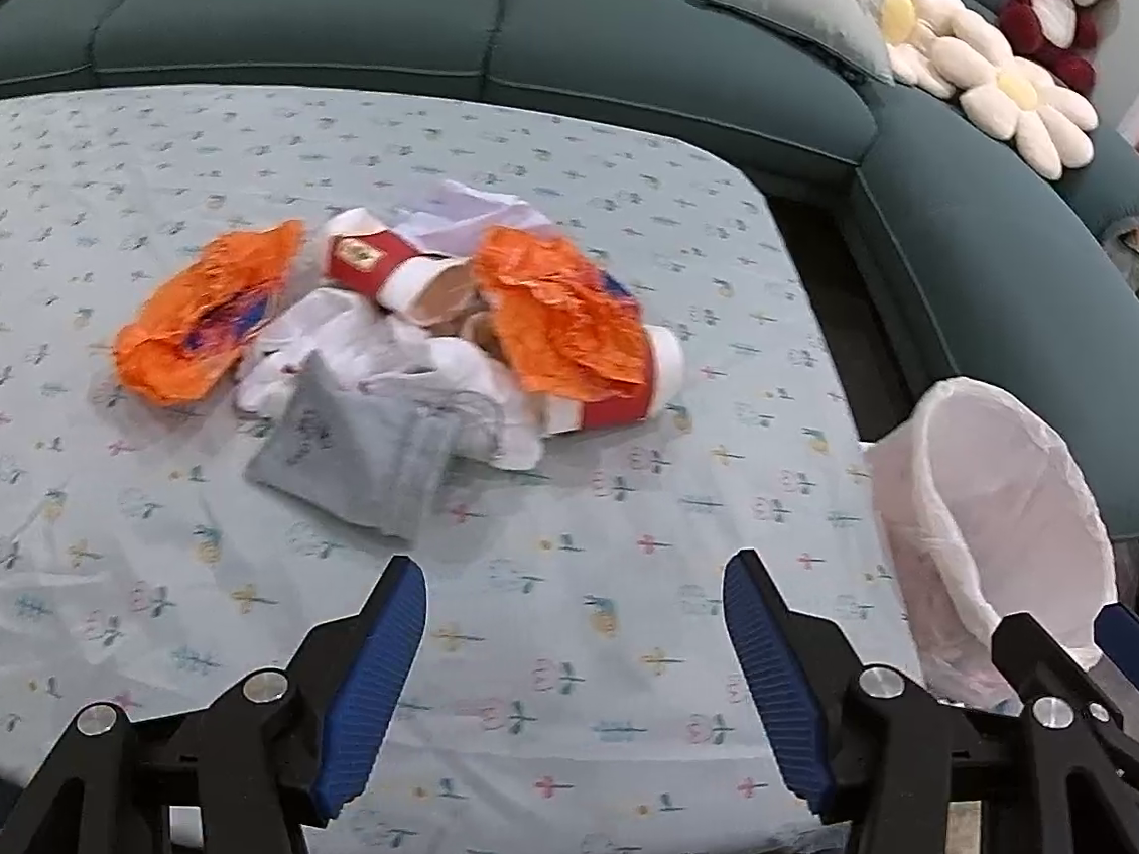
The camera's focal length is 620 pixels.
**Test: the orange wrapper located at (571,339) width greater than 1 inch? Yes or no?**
yes

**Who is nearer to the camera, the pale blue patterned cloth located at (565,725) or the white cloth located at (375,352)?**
pale blue patterned cloth

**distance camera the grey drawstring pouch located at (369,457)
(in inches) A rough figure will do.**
11

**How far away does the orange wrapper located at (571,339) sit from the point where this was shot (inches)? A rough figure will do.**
12

